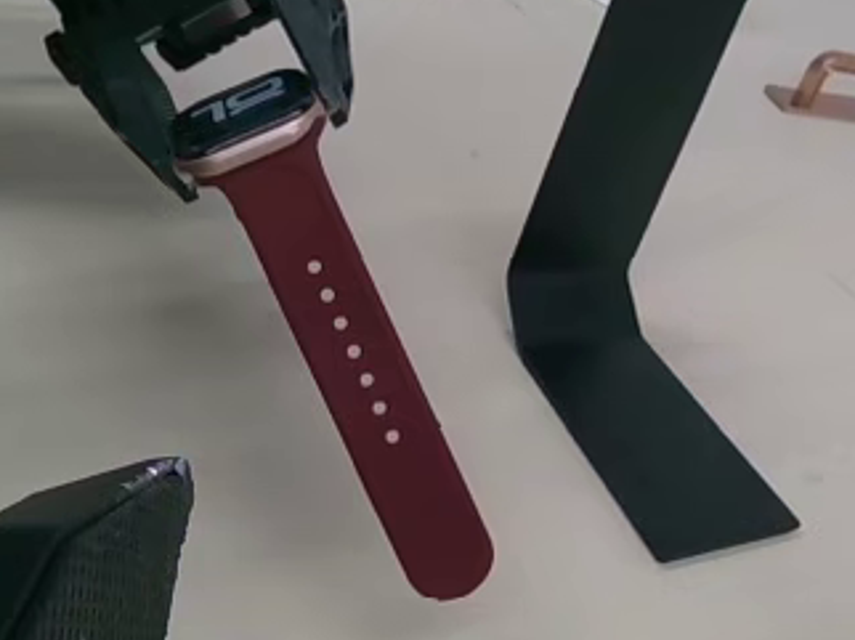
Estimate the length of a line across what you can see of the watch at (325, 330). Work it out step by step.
Real size ≈ 12.5 cm
Edges: (233, 91), (428, 596)
Size in pixels = √((428 - 233)² + (596 - 91)²) = 541 px
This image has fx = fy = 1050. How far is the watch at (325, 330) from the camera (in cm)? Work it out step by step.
Distance from the camera = focal length × real size / size in pixels = 1050 × 12.5 / 541 = 24.3 cm
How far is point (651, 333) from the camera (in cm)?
38.8
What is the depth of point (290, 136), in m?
0.224
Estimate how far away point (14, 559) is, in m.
0.073
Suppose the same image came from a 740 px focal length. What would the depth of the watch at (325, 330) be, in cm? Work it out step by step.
Distance from the camera = focal length × real size / size in pixels = 740 × 12.5 / 541 = 17.1 cm
